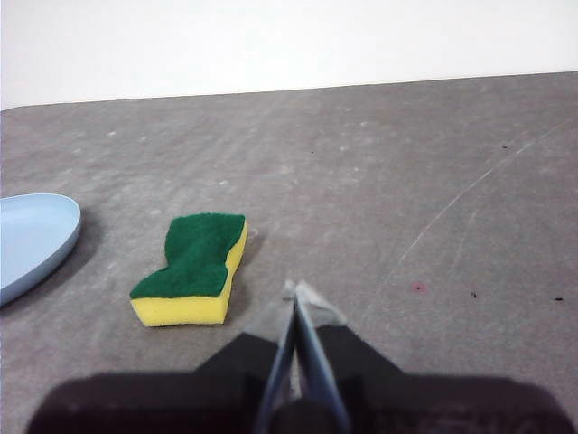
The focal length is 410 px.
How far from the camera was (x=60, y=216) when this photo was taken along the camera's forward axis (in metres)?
0.431

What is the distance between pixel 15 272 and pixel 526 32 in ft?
2.545

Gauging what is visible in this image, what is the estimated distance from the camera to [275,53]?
2.517ft

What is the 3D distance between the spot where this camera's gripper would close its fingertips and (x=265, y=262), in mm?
218

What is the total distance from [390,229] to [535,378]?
16.5 centimetres

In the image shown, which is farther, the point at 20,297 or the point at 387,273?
the point at 20,297

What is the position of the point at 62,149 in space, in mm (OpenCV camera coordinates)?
(-376, -107, 659)

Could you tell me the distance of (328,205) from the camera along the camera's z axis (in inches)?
16.28

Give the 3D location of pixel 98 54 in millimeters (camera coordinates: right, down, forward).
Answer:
(-407, -332, 844)

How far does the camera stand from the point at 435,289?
11.70 inches

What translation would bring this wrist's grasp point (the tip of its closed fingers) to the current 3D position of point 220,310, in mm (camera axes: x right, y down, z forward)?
(-52, 40, 149)

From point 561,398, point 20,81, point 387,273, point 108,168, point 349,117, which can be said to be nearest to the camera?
point 561,398

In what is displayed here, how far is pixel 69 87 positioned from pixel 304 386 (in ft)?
3.256

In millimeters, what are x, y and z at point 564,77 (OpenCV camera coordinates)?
(429, -222, 654)

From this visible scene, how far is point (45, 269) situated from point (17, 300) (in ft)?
0.111

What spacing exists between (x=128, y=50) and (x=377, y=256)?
0.733 metres

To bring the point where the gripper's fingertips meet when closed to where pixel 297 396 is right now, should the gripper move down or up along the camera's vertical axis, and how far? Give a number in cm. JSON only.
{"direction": "down", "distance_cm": 7.2}

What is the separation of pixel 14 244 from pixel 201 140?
286 mm

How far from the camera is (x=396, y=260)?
33.0 centimetres

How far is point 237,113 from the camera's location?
711 mm

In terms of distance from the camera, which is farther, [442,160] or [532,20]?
[532,20]

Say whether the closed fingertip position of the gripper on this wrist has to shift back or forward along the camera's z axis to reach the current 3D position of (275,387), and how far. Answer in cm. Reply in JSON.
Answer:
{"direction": "back", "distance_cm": 4.5}

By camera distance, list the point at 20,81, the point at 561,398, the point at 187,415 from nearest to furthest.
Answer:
the point at 187,415 → the point at 561,398 → the point at 20,81

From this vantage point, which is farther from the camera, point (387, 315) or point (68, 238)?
point (68, 238)

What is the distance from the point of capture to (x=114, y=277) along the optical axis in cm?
35.9

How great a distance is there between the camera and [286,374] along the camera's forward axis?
4.28 inches

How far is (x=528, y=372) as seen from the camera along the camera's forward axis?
235 millimetres
